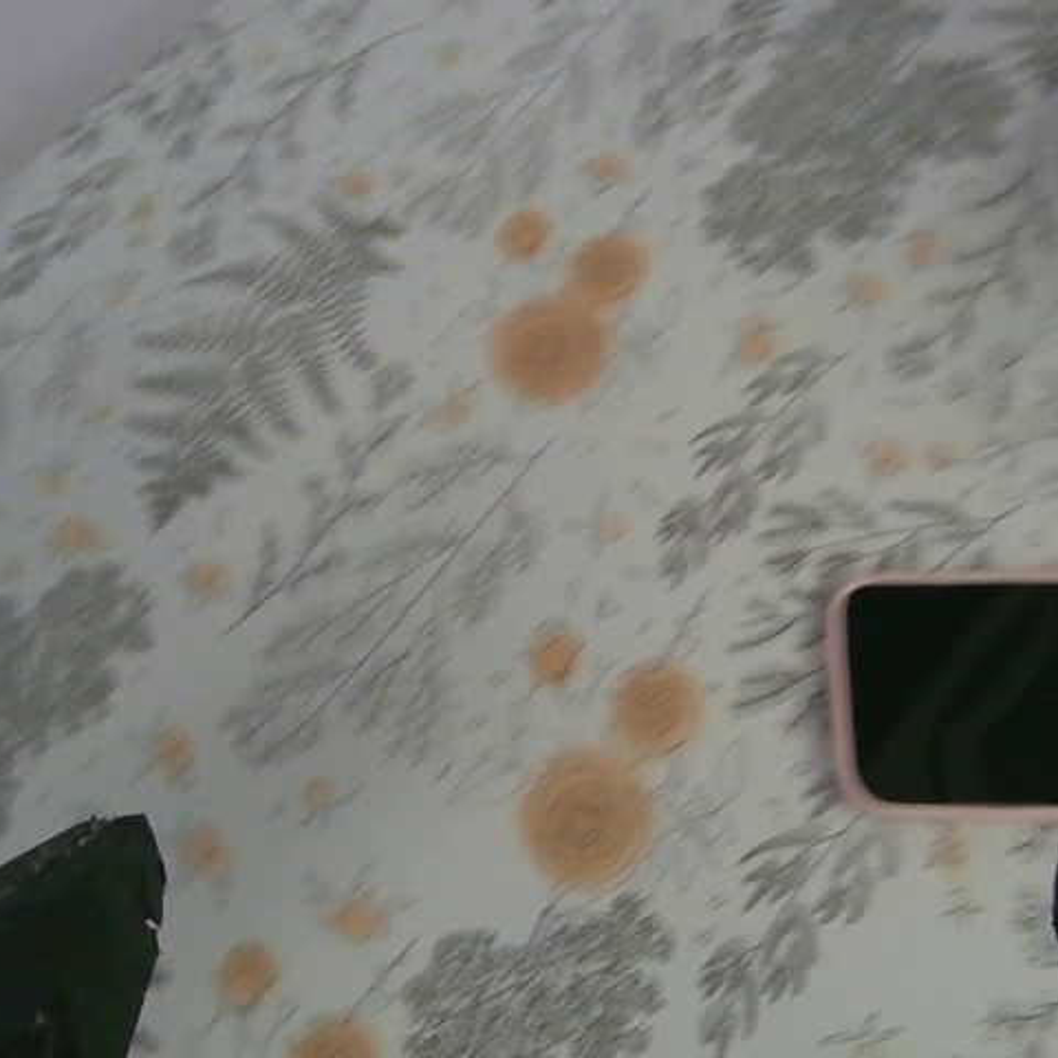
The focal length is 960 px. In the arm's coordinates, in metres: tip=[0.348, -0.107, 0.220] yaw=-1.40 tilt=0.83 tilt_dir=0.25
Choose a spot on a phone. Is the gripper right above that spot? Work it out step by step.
Phone: pixel (1039, 699)
Spot straight below the gripper: (674, 906)
Gap right in the image ~ 0.113 m
Gap up in the image ~ 0.057 m
Image right, in the arm's axes = (cos(yaw), sin(yaw)) = (cos(-1.40), sin(-1.40)) = (0.170, -0.985)
Image up, in the arm's axes = (-sin(yaw), cos(yaw)) = (0.985, 0.170)
Move = gap right * image right + gap up * image up = 0.113 * (0.170, -0.985) + 0.057 * (0.985, 0.170) = (0.075, -0.102) m
Goal = tip + move = (0.348, -0.107) + (0.075, -0.102) = (0.423, -0.209) m
Length of the move = sqrt(0.075**2 + (-0.102)**2) = 0.127 m
Lined up (within 0.02 m)? 0.127 >= 0.02, so no
